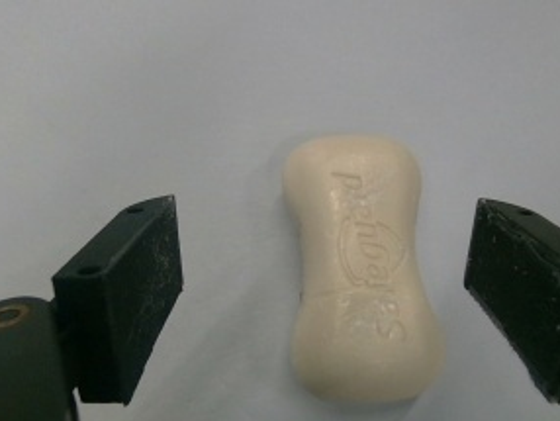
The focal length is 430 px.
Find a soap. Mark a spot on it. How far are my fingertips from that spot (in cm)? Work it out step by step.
Where the fingertips would meet: pixel (316, 216), depth ~ 10.8 cm
Soap: pixel (369, 343), depth ~ 13.2 cm
Ahead = object depth - fingertip depth = 13.2 - 10.8 = 2.4 cm
Right of the fingertips ~ 1.7 cm
Down from the fingertips ~ 3.8 cm
Distance = sqrt(ahead**2 + right**2 + down**2) = sqrt(2.4**2 + 1.7**2 + 3.8**2) = 4.8 cm
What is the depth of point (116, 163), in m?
0.17
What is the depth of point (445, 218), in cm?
17.8
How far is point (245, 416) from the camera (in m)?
0.15
